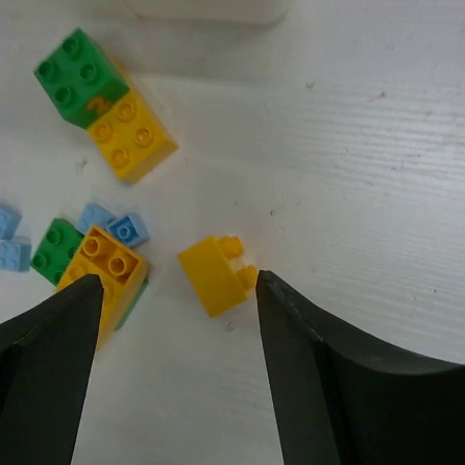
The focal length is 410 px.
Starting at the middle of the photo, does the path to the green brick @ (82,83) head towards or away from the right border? away from
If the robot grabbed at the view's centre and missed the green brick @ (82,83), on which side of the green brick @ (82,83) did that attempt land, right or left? right
